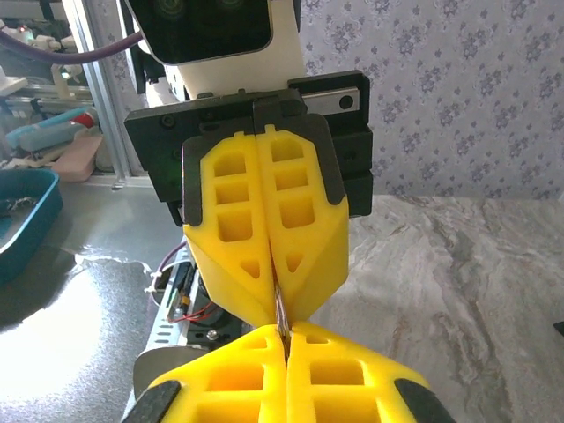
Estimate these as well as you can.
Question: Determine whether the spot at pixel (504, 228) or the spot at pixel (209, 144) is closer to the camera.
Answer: The spot at pixel (209, 144)

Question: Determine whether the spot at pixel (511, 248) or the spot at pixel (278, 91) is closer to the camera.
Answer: The spot at pixel (278, 91)

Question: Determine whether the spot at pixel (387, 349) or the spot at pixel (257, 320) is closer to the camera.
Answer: The spot at pixel (257, 320)

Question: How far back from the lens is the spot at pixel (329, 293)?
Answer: 107 millimetres

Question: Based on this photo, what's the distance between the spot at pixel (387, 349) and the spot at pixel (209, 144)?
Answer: 417 millimetres

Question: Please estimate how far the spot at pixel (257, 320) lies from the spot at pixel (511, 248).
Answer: 665 millimetres

